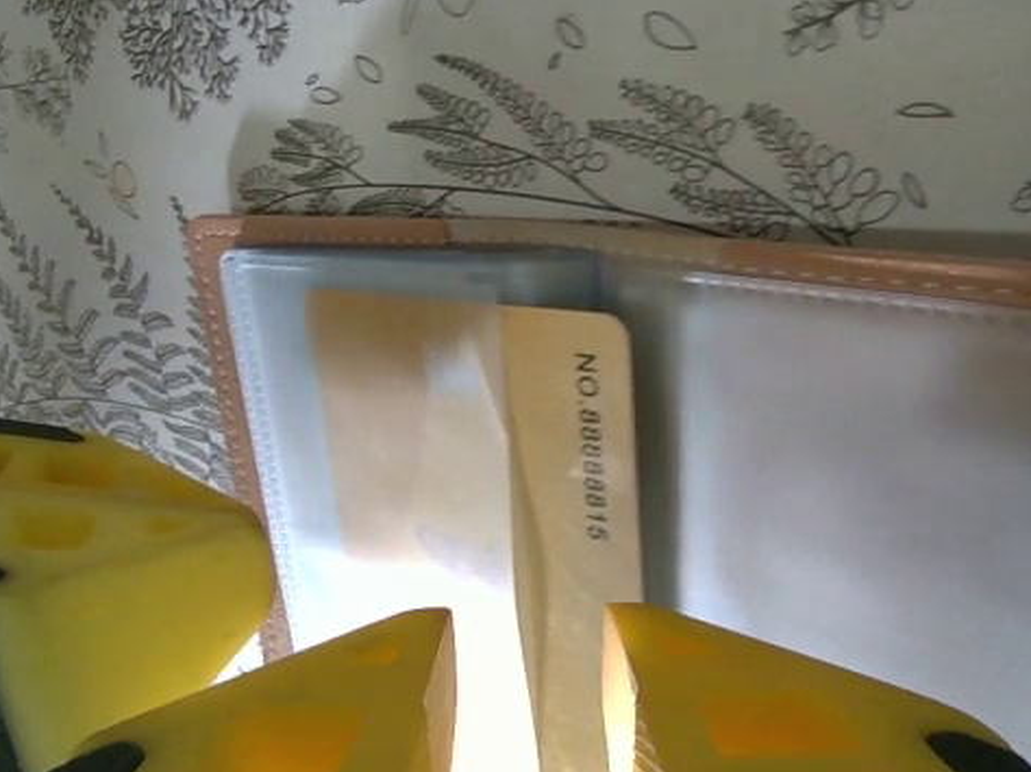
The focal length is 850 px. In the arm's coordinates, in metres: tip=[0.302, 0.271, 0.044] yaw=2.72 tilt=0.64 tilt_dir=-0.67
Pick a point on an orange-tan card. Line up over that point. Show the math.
Orange-tan card: pixel (568, 457)
Going straight down, the gripper lands at: (613, 569)
Gap right in the image ~ -0.007 m
Gap up in the image ~ 0.015 m
Image right, in the arm's axes = (cos(yaw), sin(yaw)) = (cos(2.72), sin(2.72)) = (-0.912, 0.409)
Image up, in the arm's axes = (-sin(yaw), cos(yaw)) = (-0.409, -0.912)
Move = gap right * image right + gap up * image up = -0.007 * (-0.912, 0.409) + 0.015 * (-0.409, -0.912) = (0.000, -0.017) m
Goal = tip + move = (0.302, 0.271) + (0.000, -0.017) = (0.302, 0.254) m
Distance to move = sqrt(0.000**2 + (-0.017)**2) = 0.017 m
Already lined up (within 0.02 m)? 0.017 < 0.02, so yes
